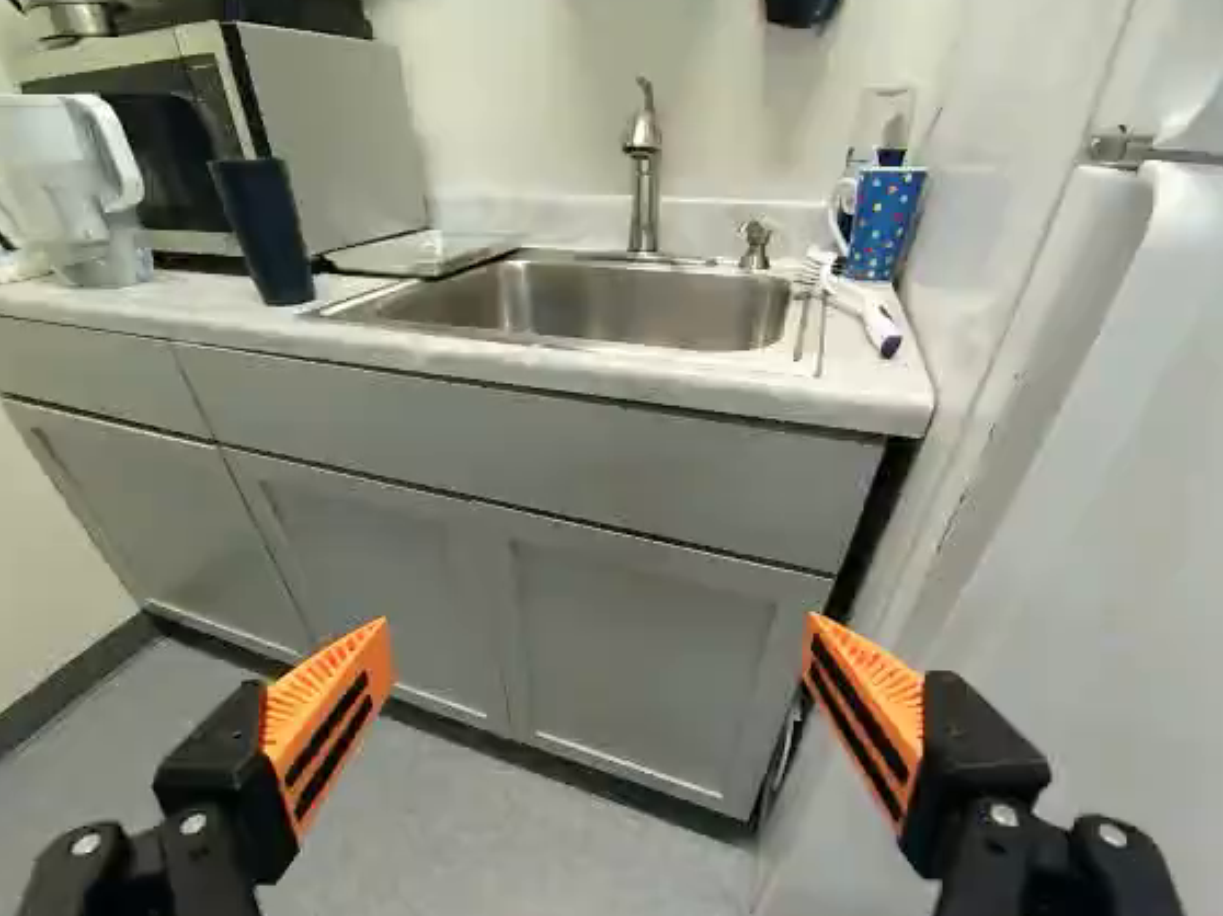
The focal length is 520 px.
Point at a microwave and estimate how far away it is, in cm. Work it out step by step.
Position in the image: (202, 93)
Endpoints: (221, 23), (221, 255)
Size in the image = 255 - 23 = 232 px
Real size ≈ 30.7 cm
Distance = focal length × real size / size in the image = 520 × 30.7 / 232 = 68.8 cm
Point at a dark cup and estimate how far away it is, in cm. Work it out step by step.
Position in the image: (255, 187)
Endpoints: (237, 237), (299, 221)
Size in the image = √((299 - 237)² + (237 - 221)²) = 64 px
Real size ≈ 7.6 cm
Distance = focal length × real size / size in the image = 520 × 7.6 / 64 = 61.8 cm
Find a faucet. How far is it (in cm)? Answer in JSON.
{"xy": [645, 136], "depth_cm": 79.8}
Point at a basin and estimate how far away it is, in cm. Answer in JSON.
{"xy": [522, 296], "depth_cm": 95.4}
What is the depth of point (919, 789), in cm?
11.4
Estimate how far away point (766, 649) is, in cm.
63.1
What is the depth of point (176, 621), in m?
1.309
